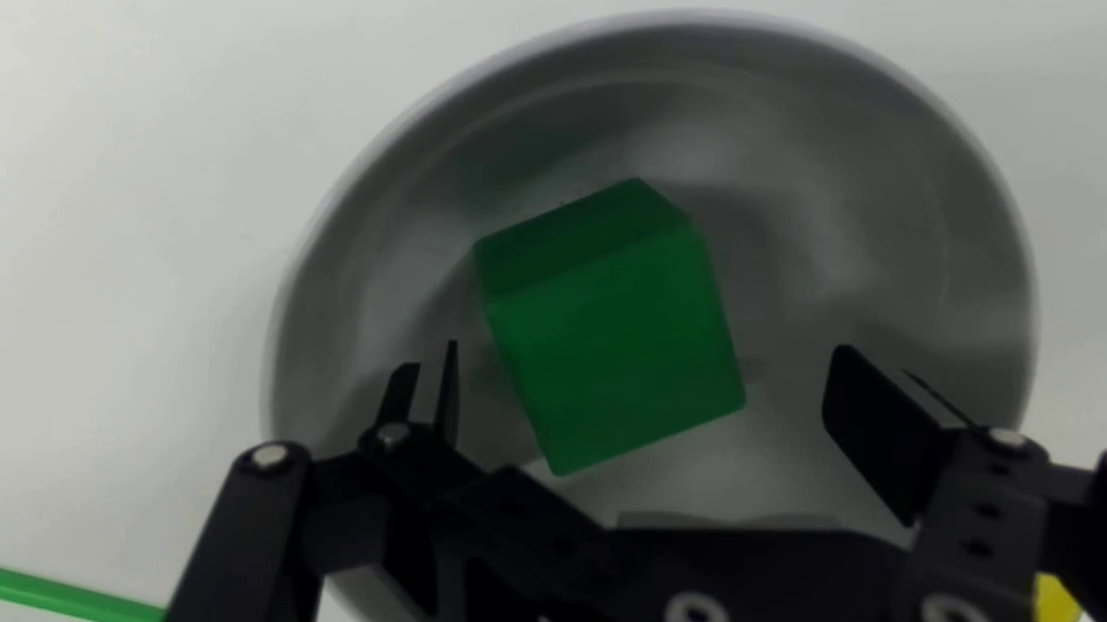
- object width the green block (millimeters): 53
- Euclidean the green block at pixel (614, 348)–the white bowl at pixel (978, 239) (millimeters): 81
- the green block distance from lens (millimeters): 157
